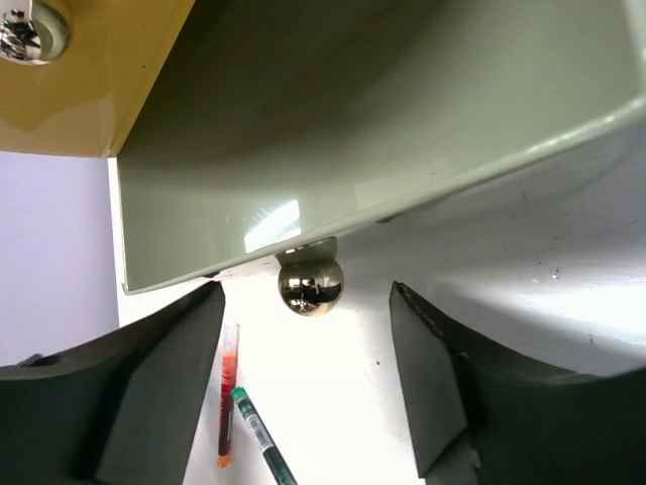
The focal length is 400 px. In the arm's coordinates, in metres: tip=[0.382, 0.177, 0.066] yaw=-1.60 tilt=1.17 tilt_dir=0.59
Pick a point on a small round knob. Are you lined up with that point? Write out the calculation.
Small round knob: at (310, 285)
Where the gripper would land if it went straight down: (402, 283)
Gap right in the image ≈ 0.017 m (as if seen from straight overhead; perspective puts the point's pixel left of the landing spot)
Gap up in the image ≈ 0.005 m
Image right, in the arm's axes = (cos(yaw), sin(yaw)) = (cos(-1.60), sin(-1.60)) = (-0.029, -1.000)
Image up, in the arm's axes = (-sin(yaw), cos(yaw)) = (1.000, -0.029)
Move = gap right × image right + gap up × image up = 0.017 × (-0.029, -1.000) + 0.005 × (1.000, -0.029) = (0.005, -0.017) m
Goal = tip + move = (0.382, 0.177) + (0.005, -0.017) = (0.387, 0.160) m
Length of the move = √(0.005² + (-0.017)²) = 0.018 m
Lined up (within 0.02 m)? 0.018 < 0.02, so yes
